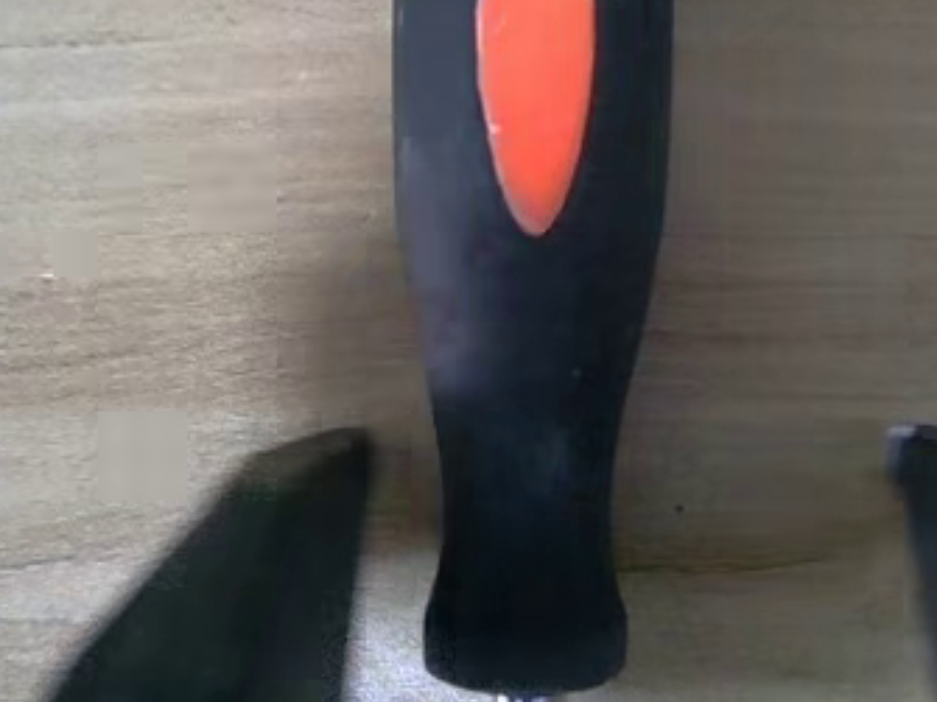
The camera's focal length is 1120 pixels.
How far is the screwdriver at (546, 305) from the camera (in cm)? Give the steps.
Real size ≈ 2.0 cm
Opposite edges: (414, 303), (643, 307)
Size in the image = √((643 - 414)² + (307 - 303)²) = 229 px
Distance from the camera = focal length · real size / size in the image = 1120 · 2.0 / 229 = 9.8 cm
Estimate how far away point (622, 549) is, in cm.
11.3
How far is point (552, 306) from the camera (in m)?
0.095
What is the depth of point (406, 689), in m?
0.113
